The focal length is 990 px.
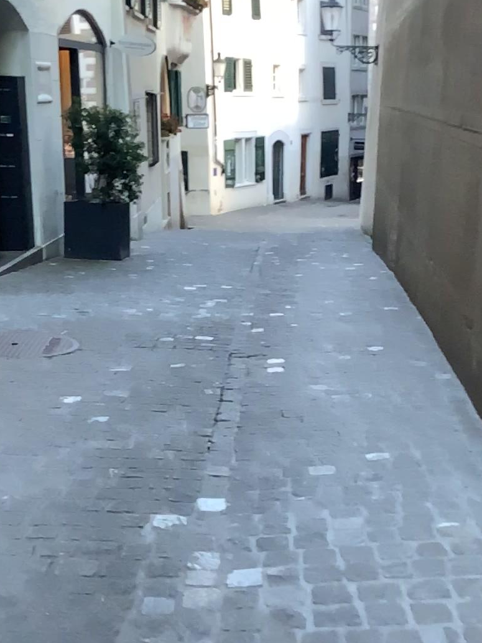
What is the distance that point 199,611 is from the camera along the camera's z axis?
258cm

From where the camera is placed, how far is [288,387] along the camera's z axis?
483 centimetres

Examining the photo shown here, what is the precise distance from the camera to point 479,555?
2812 mm

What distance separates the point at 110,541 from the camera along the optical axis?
9.88ft

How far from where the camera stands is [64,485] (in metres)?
3.48

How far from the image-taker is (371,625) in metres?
2.47

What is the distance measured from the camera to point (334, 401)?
14.9ft
